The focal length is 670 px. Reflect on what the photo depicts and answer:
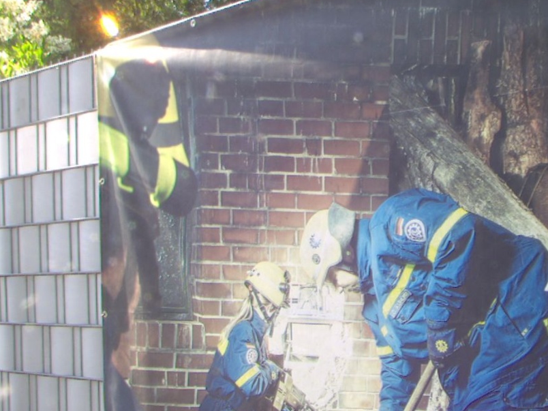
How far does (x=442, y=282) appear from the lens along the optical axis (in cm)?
178

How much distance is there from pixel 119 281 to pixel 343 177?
1.02 meters

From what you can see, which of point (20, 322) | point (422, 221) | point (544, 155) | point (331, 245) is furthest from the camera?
point (20, 322)

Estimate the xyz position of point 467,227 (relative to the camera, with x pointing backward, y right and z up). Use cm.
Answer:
(-176, 52, -6)

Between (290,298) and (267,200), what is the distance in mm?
309

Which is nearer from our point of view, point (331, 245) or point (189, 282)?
point (331, 245)

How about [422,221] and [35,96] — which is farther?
[35,96]

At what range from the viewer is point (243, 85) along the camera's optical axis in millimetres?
2222

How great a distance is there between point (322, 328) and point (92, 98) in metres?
1.33

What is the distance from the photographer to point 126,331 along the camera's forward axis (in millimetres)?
2505

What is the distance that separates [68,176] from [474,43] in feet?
5.75

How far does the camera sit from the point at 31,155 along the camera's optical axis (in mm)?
2944

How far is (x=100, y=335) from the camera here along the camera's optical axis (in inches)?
103

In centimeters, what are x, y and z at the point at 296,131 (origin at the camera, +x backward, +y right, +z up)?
(-209, 7, 21)

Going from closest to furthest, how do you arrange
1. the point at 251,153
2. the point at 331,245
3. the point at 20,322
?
the point at 331,245 → the point at 251,153 → the point at 20,322

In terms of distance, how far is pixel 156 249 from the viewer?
2455 millimetres

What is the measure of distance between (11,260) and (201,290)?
110 cm

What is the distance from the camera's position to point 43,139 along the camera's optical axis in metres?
2.89

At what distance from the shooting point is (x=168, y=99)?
7.87ft

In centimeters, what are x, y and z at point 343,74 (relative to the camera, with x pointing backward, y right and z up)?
(-197, 20, 36)

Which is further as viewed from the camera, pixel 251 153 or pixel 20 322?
pixel 20 322

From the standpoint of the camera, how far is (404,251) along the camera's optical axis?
1.83 metres

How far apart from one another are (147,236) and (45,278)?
0.68 metres
